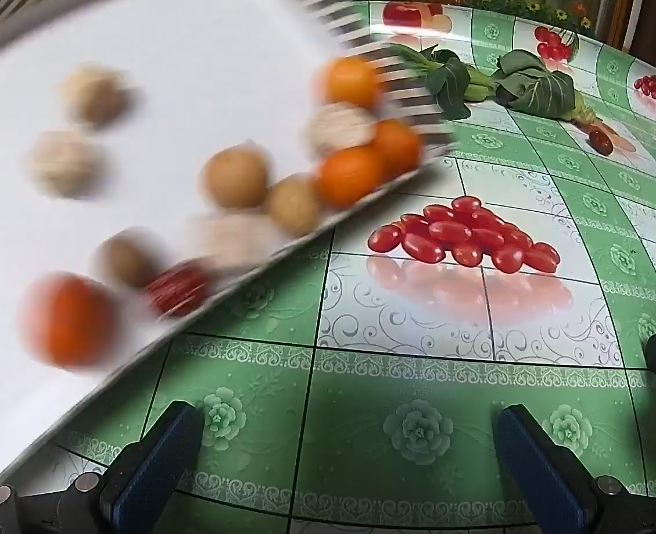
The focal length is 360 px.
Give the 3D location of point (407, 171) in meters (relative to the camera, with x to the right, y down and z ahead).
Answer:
(0.035, -0.043, 0.154)

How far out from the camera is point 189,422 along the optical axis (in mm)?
100

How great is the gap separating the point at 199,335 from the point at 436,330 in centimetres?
9.3

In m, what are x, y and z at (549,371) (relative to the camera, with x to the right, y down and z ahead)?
(0.087, 0.038, 0.116)

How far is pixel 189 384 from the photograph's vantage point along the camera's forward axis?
120 millimetres

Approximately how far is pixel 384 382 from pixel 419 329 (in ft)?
0.085

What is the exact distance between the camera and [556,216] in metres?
0.177

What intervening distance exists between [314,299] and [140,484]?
0.313 feet

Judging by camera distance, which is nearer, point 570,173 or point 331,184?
point 331,184

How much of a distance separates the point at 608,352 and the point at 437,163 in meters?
0.146

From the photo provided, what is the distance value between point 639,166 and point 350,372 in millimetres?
345

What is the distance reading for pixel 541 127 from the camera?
265 mm

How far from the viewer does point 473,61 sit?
1.260ft

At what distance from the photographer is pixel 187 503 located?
0.090m

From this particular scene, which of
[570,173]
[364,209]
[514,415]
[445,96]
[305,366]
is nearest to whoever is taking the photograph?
[514,415]

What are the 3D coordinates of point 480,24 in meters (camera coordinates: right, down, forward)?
(0.196, -0.337, 0.372)

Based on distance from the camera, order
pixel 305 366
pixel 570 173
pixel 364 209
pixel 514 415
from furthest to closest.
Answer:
pixel 570 173, pixel 364 209, pixel 305 366, pixel 514 415

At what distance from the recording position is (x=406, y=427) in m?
0.107

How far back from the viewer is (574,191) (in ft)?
0.640

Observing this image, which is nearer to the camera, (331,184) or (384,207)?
(331,184)

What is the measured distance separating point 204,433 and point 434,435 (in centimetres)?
7.8

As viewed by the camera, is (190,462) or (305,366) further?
(305,366)

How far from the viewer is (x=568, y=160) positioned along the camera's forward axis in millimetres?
224
